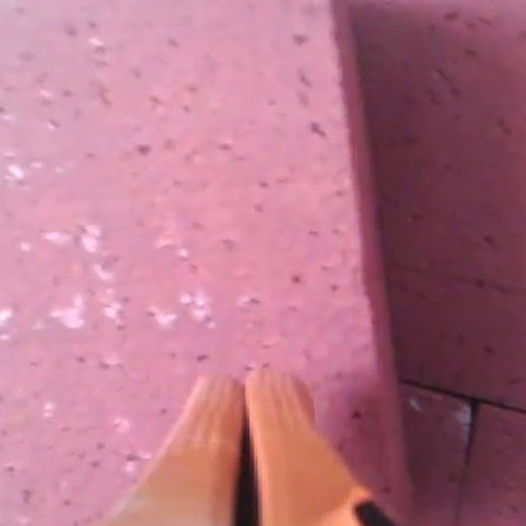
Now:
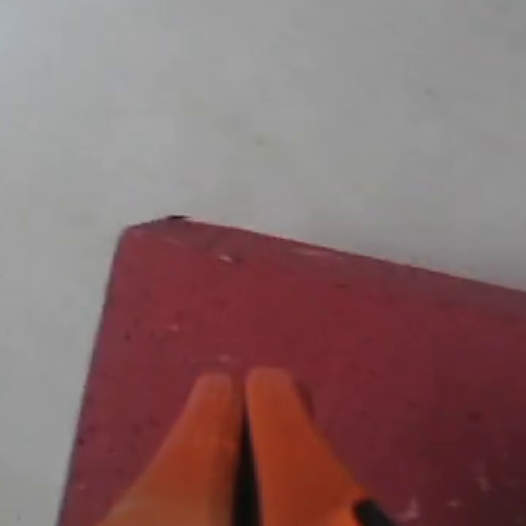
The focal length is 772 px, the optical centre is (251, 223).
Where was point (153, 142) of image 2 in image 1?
out of view
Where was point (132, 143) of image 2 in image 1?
out of view
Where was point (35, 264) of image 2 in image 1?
out of view
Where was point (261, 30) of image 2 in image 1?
out of view
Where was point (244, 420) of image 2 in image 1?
on the gripper
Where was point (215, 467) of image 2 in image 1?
on the gripper
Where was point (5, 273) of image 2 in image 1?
out of view
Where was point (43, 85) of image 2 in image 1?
out of view
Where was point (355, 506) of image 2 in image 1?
on the gripper
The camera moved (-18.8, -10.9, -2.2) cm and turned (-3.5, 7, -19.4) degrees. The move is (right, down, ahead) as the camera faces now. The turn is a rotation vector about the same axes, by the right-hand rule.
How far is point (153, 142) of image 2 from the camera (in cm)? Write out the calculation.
Match in image 1: out of view, so can't triangulate
Depth by eye ≈ 28.3 cm
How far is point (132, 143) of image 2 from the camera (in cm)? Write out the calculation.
Match in image 1: out of view, so can't triangulate
Depth by eye ≈ 28.4 cm
